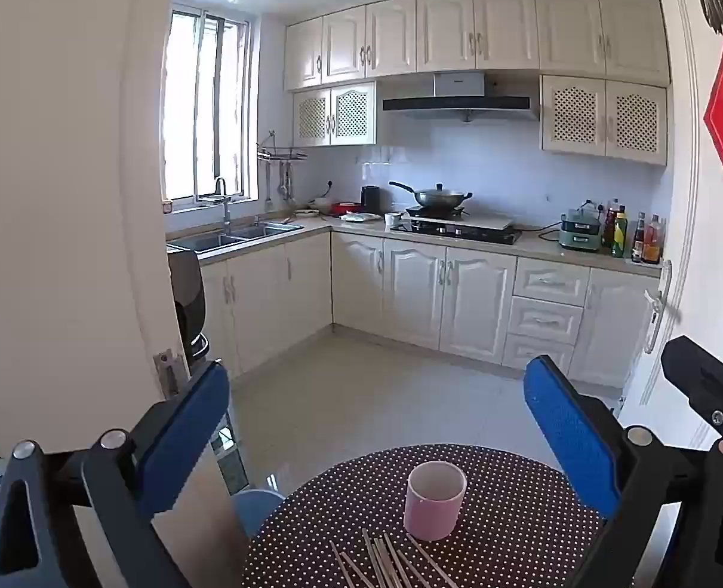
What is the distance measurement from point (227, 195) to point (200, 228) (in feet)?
0.936

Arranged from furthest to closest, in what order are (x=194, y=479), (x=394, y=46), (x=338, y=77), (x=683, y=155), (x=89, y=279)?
(x=338, y=77)
(x=394, y=46)
(x=683, y=155)
(x=194, y=479)
(x=89, y=279)

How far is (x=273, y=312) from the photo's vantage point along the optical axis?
2.109 meters

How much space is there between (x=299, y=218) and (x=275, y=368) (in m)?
1.127

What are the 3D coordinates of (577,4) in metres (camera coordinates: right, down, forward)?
(1.169, -1.540, 1.262)

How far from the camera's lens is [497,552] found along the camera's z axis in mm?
413

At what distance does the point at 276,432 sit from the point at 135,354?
4.649 ft

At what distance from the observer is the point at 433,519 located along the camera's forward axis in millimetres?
431

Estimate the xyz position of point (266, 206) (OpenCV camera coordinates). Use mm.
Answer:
(-717, -645, 2642)

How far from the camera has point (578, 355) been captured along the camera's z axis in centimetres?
173.5

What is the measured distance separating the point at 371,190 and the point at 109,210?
2.511m

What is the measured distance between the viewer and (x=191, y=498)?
43.3 centimetres

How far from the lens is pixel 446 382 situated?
78.57 inches

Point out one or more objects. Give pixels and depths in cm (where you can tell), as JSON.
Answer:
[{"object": "dark polka-dot cloth", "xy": [523, 546], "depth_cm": 41.4}, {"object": "wall pillar", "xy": [44, 187]}, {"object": "pink cup", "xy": [435, 500]}]

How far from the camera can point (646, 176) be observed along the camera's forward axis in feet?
5.331

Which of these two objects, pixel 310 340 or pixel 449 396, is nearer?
pixel 449 396

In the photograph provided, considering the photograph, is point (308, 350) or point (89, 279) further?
point (308, 350)

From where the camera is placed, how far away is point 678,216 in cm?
62.1
